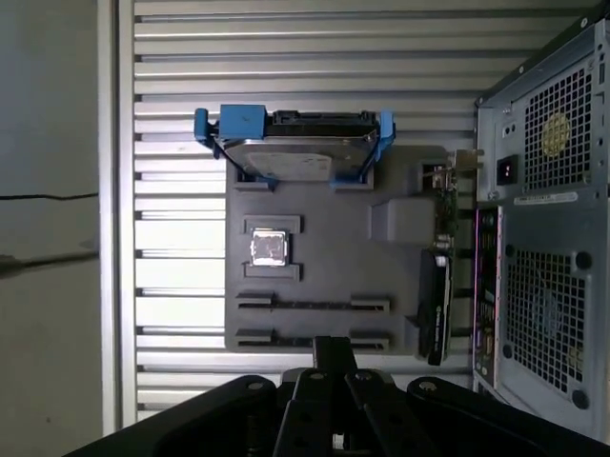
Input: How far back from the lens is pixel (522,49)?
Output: Around 0.366 m.
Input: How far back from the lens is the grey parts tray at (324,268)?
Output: Around 0.369 m.
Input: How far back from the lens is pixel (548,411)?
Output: Around 0.247 m.
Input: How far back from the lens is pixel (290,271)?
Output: Around 0.363 m.
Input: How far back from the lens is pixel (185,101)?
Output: Around 0.379 m.
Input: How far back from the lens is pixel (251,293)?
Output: Around 0.369 m.
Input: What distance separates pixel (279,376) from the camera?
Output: Around 0.378 m.
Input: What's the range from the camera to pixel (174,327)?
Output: Around 0.383 m.
